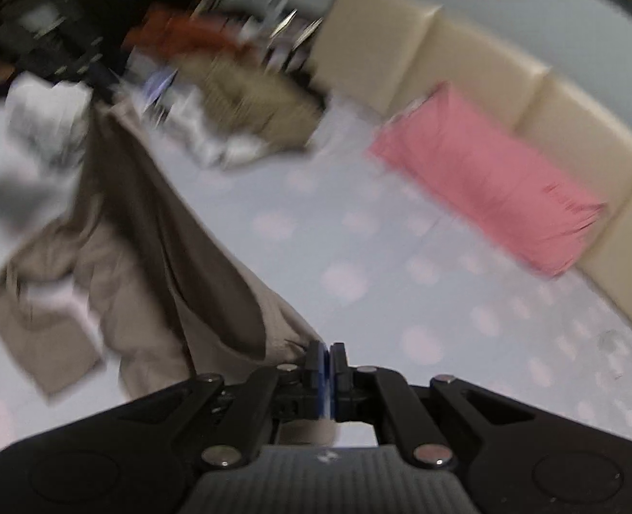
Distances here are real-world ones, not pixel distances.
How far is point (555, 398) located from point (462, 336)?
23.0cm

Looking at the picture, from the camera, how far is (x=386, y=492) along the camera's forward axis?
4.7 cm

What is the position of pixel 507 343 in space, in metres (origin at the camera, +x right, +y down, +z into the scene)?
(0.349, 0.157, 0.574)

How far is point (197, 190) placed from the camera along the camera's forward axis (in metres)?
0.594

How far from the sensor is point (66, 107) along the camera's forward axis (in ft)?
1.541

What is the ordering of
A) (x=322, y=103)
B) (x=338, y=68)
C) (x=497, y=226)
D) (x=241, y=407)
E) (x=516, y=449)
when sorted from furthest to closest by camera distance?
(x=338, y=68) → (x=322, y=103) → (x=497, y=226) → (x=241, y=407) → (x=516, y=449)

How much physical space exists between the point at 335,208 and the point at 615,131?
0.976m

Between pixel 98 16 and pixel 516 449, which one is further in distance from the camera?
pixel 98 16

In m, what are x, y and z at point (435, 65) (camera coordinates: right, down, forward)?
(0.428, -0.699, 1.120)

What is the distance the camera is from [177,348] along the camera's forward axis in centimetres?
33.3

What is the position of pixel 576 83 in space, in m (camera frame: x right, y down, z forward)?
(0.891, -0.611, 0.887)

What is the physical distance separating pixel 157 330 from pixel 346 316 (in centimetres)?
25.8

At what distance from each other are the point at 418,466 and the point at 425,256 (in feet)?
2.203

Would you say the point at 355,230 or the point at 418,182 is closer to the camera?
the point at 355,230

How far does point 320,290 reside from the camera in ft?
1.691

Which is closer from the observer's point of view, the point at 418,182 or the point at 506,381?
the point at 506,381

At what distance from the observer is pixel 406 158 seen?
100.8 cm

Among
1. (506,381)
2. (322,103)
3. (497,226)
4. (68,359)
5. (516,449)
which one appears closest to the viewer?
(516,449)

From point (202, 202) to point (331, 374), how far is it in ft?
1.700

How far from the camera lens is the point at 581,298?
2.859ft

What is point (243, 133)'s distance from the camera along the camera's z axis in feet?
2.249

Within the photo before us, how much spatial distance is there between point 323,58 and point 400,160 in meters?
0.695

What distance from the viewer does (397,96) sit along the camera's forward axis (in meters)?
1.259
